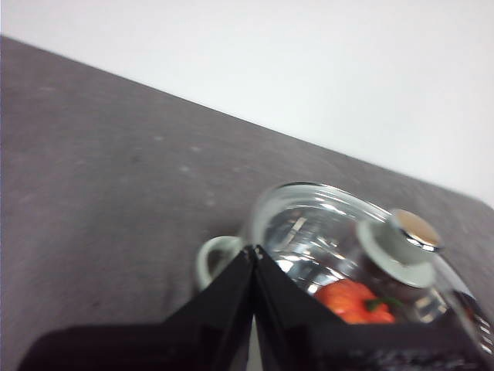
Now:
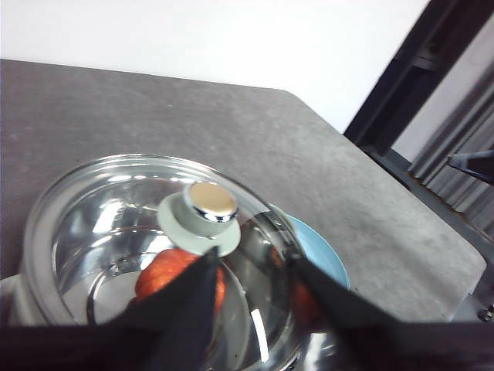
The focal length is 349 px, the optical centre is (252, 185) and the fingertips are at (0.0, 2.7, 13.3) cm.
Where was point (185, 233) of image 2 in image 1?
[381, 252]
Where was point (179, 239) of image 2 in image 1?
[375, 254]
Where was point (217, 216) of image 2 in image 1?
[420, 242]
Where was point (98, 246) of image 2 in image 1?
[288, 260]
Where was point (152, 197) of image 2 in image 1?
[337, 237]
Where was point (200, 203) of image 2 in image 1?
[407, 227]
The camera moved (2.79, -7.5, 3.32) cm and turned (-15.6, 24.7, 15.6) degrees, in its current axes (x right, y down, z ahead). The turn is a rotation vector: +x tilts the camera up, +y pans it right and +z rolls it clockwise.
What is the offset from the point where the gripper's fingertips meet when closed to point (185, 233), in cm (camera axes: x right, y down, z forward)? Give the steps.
Same point in image 1: (381, 252)
Lens distortion: small
With the camera's turn undone = (381, 252) rotated by (15.6, -24.7, -15.6) degrees = (225, 140)
Disparity in y = 140 − 233 = -93 px
Pixels from centre = 140 − 185 = -45 px
Depth = (focal length × move down − pixels from centre × move ahead) ÷ disparity = (349 × (-7.5) − (-45) × 3.32) ÷ (-93) = (-2617.5 − (-149.4)) ÷ (-93) = -2468.1 ÷ (-93) = 26.5 cm
Right of the camera = (x − centre x) × depth ÷ focal length = (185 − 252) × 26.5 ÷ 349 = -5.1 cm
Down from the camera = (y − centre y) × depth ÷ focal length = (233 − 185) × 26.5 ÷ 349 = 3.6 cm
From the fingertips = (right, down, depth) − fingertips = (-5.1, 3.6, 26.5) − (0.0, 2.7, 13.3) = (-5.1, 0.9, 13.2) cm
Between the fingers? no
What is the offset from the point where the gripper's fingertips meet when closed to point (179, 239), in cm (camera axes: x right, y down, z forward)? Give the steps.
Same point in image 1: (375, 254)
Lens distortion: small
With the camera's turn undone = (375, 254) rotated by (15.6, -24.7, -15.6) degrees = (221, 143)
Disparity in y = 143 − 239 = -96 px
Pixels from centre = 143 − 185 = -42 px
Depth = (focal length × move down − pixels from centre × move ahead) ÷ disparity = (349 × (-7.5) − (-42) × 3.32) ÷ (-96) = (-2617.5 − (-139.44)) ÷ (-96) = -2478.06 ÷ (-96) = 25.8 cm
Right of the camera = (x − centre x) × depth ÷ focal length = (179 − 252) × 25.8 ÷ 349 = -5.4 cm
Down from the camera = (y − centre y) × depth ÷ focal length = (239 − 185) × 25.8 ÷ 349 = 4.0 cm
From the fingertips = (right, down, depth) − fingertips = (-5.4, 4.0, 25.8) − (0.0, 2.7, 13.3) = (-5.4, 1.3, 12.5) cm
Between the fingers? no
